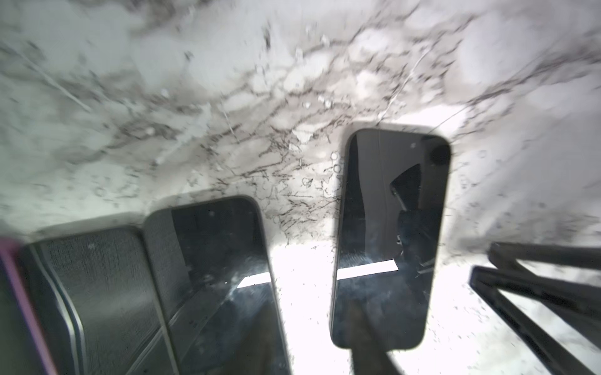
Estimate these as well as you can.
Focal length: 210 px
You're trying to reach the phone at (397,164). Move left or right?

right

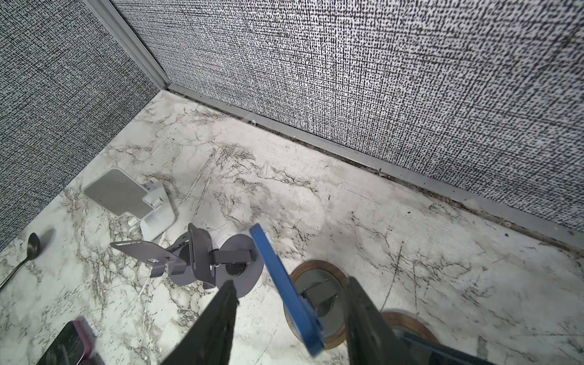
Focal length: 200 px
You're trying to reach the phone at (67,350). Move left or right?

left

